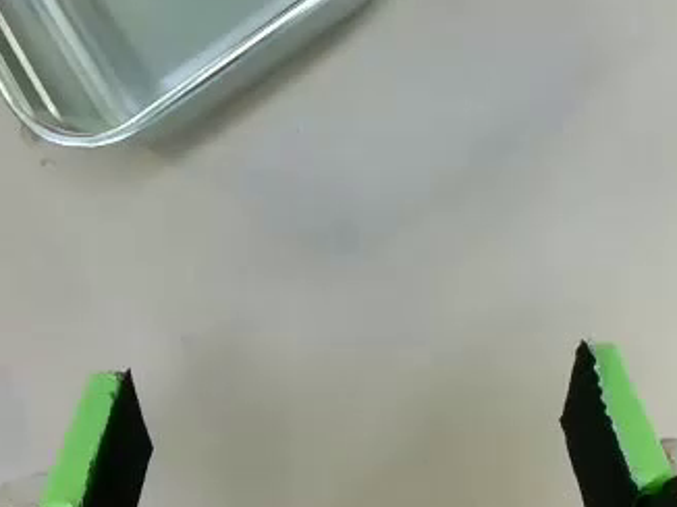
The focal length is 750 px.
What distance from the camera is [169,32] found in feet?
0.780

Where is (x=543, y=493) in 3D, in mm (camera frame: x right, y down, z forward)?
(67, 79, 234)

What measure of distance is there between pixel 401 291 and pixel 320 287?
0.026 m

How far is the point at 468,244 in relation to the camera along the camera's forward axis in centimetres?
23.5

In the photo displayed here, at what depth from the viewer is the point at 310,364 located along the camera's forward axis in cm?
24.2

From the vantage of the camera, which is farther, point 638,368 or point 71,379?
point 71,379

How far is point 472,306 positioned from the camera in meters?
0.236

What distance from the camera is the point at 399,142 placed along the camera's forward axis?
23.7cm

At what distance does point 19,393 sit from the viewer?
25.5 centimetres

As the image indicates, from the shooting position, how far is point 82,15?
9.50 inches

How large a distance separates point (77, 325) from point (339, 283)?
0.304 ft

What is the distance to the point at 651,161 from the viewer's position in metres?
0.227

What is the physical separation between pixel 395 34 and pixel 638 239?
4.04 inches

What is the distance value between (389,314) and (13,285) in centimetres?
13.3

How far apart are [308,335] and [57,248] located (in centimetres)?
9.3

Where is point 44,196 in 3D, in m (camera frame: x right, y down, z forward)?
(-0.103, -0.019, 0.251)

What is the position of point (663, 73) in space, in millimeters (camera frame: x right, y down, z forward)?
(107, -56, 226)

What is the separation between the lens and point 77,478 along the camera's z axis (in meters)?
0.109

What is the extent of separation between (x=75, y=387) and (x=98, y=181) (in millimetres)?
73
